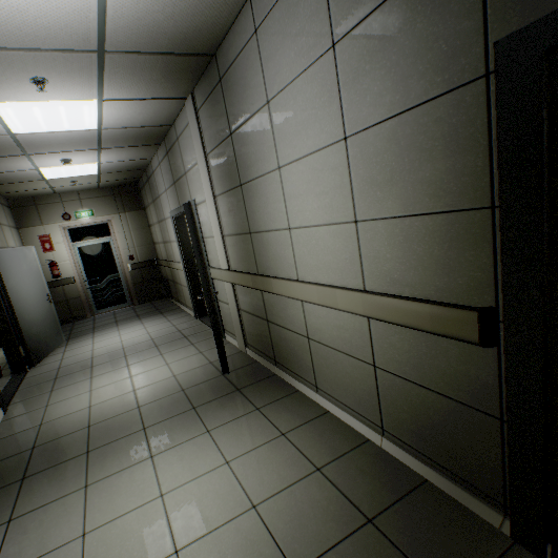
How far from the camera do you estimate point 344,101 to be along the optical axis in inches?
77.6

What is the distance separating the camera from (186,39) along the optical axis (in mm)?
2868

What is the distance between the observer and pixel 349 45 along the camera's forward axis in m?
1.85

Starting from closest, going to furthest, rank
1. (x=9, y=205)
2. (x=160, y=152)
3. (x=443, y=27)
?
(x=443, y=27)
(x=160, y=152)
(x=9, y=205)

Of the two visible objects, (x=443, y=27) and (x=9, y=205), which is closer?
(x=443, y=27)

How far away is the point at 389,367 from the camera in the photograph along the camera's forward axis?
7.10 feet

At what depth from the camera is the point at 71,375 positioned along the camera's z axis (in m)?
4.90

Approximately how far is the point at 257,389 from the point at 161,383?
1.38m

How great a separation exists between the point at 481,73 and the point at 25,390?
19.7 feet

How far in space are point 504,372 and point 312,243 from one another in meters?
1.48

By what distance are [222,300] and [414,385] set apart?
3469mm

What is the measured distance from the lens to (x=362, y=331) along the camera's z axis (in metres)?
2.32

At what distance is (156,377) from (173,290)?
4535 mm

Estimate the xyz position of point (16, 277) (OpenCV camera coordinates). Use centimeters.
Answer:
(-452, -1, 563)

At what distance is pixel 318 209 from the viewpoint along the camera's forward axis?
95.1 inches

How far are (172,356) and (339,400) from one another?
9.89ft

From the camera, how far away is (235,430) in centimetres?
289

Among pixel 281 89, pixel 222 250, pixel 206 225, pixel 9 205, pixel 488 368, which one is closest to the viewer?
pixel 488 368

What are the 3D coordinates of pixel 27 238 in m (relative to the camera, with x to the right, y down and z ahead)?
(-6.28, -1.00, 8.23)

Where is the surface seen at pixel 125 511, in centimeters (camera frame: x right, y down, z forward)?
(-105, 159, 219)

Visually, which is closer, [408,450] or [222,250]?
[408,450]

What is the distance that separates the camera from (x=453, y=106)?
1.45 m

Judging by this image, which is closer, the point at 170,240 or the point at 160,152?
the point at 160,152
